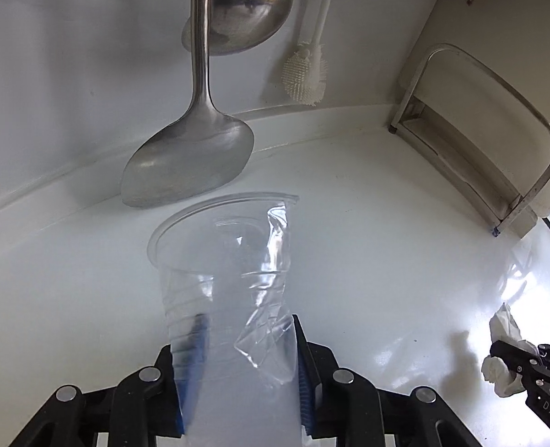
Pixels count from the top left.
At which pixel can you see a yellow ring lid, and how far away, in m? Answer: This image doesn't seem to have a yellow ring lid in it.
How far do you reckon the white table at x=384, y=229 is from pixel x=41, y=152, in m? Tell me briefly. Answer: 0.298 m
How far is the white brush from where the picture was taken, in m? Tell me briefly. Answer: About 0.229 m from the camera.
